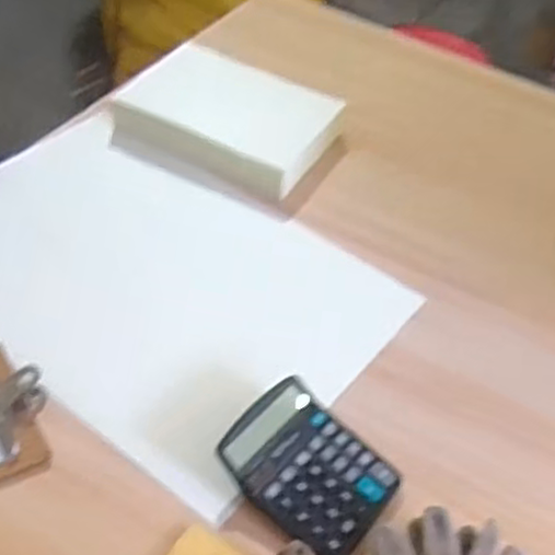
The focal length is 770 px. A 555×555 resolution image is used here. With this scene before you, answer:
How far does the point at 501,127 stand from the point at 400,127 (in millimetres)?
145

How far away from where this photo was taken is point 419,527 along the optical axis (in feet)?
2.093

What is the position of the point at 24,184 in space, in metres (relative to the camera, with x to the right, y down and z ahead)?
(-0.316, -0.116, 0.951)

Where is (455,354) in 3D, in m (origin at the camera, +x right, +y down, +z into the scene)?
(0.194, 0.084, 0.842)

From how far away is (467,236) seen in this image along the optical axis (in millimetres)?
985

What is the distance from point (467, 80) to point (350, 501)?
29.61 inches

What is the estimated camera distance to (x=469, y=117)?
44.38 inches

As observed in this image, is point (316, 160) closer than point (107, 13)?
Yes

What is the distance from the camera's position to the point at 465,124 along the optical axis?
111.6 centimetres

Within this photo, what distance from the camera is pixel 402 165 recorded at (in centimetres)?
105.9

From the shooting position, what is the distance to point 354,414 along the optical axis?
0.756 meters

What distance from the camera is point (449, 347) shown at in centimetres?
84.4

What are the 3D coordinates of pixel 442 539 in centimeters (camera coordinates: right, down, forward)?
(13.6, 21.6, 63.3)

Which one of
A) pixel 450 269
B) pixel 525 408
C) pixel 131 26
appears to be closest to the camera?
pixel 525 408

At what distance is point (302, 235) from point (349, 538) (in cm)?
39.9

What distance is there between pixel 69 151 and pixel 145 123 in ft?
0.347

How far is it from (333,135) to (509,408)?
47.2 cm

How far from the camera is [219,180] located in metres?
0.987

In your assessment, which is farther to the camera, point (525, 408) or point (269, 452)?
point (525, 408)

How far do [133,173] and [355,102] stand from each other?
0.359 meters

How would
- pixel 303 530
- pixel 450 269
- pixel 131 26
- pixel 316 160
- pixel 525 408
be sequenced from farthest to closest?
pixel 131 26 > pixel 316 160 > pixel 450 269 > pixel 525 408 > pixel 303 530

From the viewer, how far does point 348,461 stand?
27.41 inches

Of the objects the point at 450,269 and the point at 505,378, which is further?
the point at 450,269
